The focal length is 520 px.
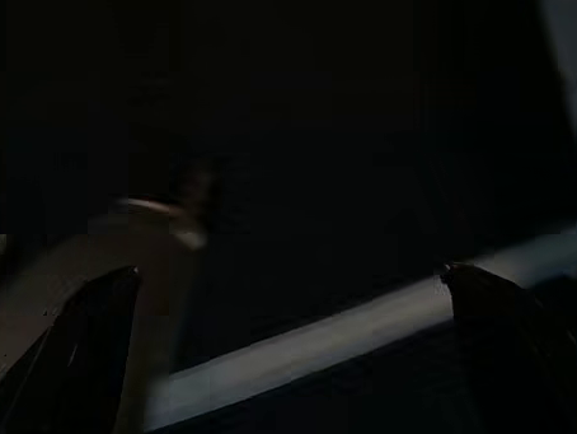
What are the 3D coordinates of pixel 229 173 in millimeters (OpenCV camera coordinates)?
(-72, -53, 611)

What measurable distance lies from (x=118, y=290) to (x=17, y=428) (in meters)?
0.03

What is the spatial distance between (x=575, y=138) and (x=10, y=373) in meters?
0.71

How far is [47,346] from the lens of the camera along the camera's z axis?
0.258ft

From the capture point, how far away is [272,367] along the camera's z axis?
0.63 metres

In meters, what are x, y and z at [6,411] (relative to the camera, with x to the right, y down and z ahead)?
(-0.039, 0.027, 0.068)

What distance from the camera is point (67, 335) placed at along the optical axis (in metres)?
0.08

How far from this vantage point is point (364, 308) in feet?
2.08

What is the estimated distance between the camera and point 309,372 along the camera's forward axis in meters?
0.63

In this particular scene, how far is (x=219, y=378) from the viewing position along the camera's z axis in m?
0.62

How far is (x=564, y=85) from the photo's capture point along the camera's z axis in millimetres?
653

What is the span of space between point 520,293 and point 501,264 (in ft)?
1.98

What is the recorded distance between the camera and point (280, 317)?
626mm

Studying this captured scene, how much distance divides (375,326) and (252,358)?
156 mm

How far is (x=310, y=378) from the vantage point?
630mm

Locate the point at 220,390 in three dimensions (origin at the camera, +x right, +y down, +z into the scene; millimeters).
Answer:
(-84, 212, 621)

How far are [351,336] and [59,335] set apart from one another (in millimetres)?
578
